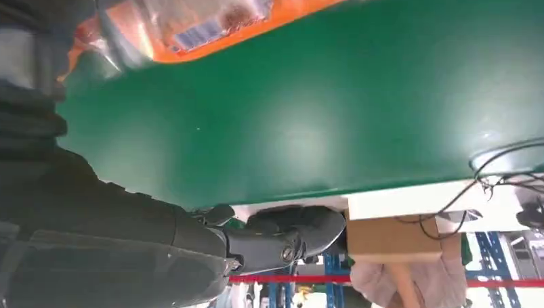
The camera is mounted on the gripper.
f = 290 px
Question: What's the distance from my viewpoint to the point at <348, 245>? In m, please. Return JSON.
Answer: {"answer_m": 0.745}

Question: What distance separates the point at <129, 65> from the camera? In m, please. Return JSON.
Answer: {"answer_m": 0.305}

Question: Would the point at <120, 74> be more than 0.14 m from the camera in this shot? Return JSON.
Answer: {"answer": true}

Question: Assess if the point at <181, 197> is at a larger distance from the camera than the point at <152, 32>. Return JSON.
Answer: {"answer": true}

